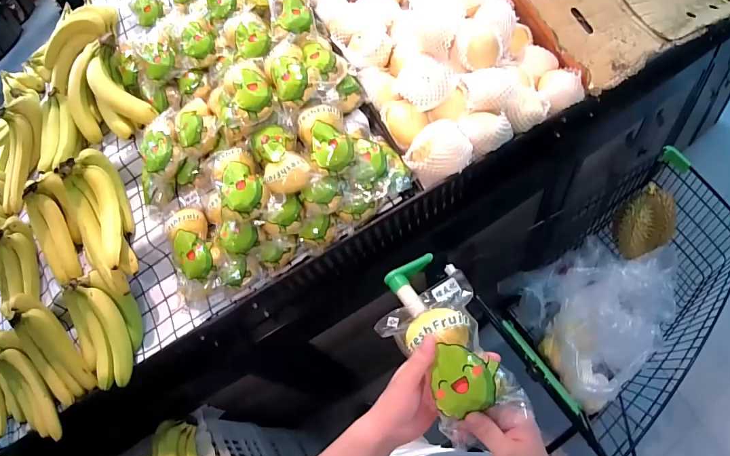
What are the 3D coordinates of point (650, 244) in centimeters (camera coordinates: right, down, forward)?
(78.6, 4.5, 96.1)

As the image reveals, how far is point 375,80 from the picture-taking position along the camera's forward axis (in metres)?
0.75

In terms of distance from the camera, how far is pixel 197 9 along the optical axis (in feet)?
2.49

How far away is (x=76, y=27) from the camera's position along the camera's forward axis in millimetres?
693

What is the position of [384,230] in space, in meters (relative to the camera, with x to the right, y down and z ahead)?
(0.036, 0.005, 0.753)

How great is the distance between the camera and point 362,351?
107.5 centimetres

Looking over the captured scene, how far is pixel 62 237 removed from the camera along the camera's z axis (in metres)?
0.66

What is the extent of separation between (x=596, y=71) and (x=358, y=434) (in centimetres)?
94.6

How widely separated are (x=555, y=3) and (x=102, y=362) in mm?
1291

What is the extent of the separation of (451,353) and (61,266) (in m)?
0.74

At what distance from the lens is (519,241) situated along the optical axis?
1.13 m

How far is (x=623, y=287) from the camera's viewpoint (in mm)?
977

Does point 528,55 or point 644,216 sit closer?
point 528,55

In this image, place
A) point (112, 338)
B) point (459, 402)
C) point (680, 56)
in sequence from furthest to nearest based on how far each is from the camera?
point (680, 56), point (112, 338), point (459, 402)

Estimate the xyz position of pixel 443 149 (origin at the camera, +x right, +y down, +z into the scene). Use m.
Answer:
(0.129, -0.130, 0.677)

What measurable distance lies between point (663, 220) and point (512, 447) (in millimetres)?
906

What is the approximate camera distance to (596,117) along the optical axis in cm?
84.2

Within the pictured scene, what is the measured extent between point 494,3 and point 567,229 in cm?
96.0

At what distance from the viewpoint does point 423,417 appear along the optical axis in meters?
0.43

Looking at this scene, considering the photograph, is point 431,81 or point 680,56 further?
point 680,56

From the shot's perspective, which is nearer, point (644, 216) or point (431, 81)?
point (431, 81)

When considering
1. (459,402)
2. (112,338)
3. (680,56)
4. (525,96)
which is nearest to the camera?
(459,402)

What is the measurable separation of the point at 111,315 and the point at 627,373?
1021mm
